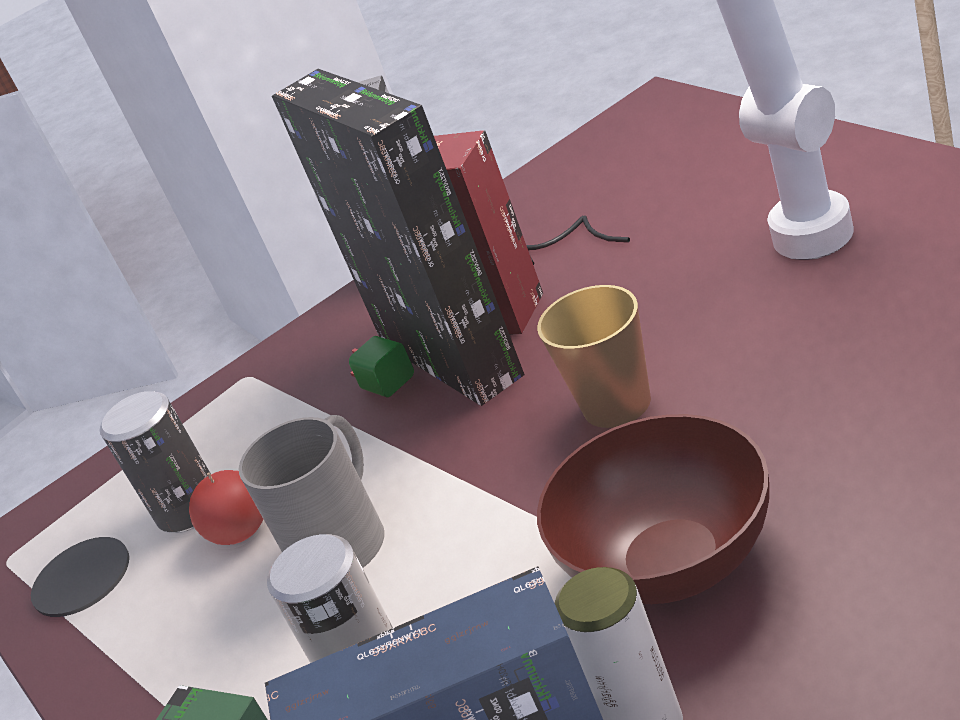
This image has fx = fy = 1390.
### What's the z-distance of the charger at (381,366) from the camera?
1) 1.33 m 2) 2.38 m 3) 0.74 m
1) 1.33 m

### What distance separates the mug at (316,492) from the camera?
1) 1.11 m 2) 2.22 m
1) 1.11 m

### Could you work out the distance between the cup at (603,364) and the box at (401,229)?
1) 0.13 m 2) 0.08 m 3) 0.21 m
3) 0.21 m

### How much greater is the camera distance to the point at (592,139) than to the cup at (603,364)?
1) 0.49 m 2) 0.70 m
1) 0.49 m

### the depth at the point at (363,268)?
1) 1.34 m 2) 0.78 m
1) 1.34 m

